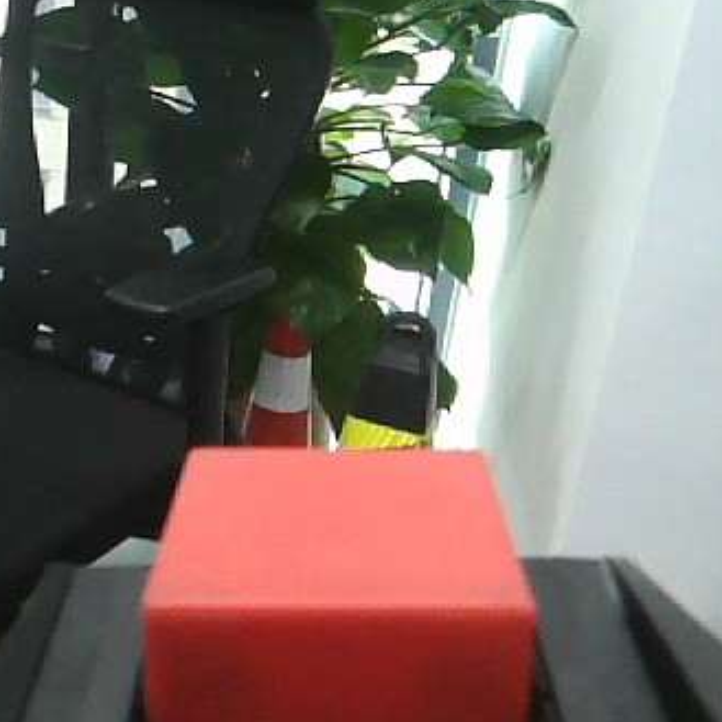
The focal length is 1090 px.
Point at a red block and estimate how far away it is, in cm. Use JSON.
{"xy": [341, 606], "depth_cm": 8.0}
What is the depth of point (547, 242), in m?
1.68
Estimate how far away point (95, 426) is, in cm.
127.5
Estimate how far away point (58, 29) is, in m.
1.43
